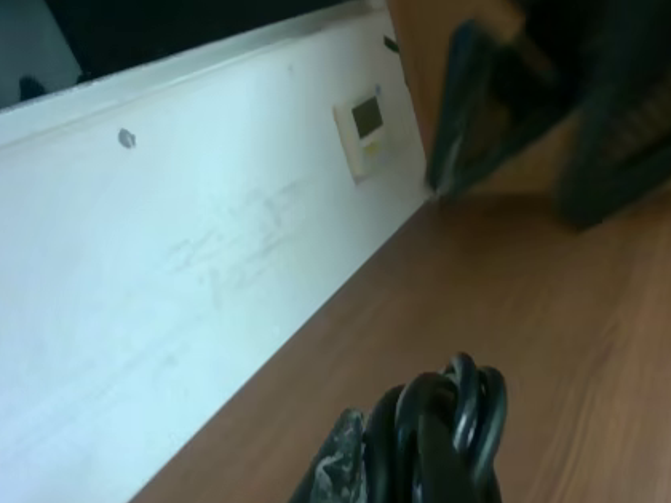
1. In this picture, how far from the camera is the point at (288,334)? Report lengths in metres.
0.760 metres
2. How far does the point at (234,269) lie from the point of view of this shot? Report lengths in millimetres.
679 millimetres
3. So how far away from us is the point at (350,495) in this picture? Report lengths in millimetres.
66 millimetres
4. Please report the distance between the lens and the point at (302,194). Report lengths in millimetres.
775 millimetres
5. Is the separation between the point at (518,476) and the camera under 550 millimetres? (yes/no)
yes
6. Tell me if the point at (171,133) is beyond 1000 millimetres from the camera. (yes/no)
no
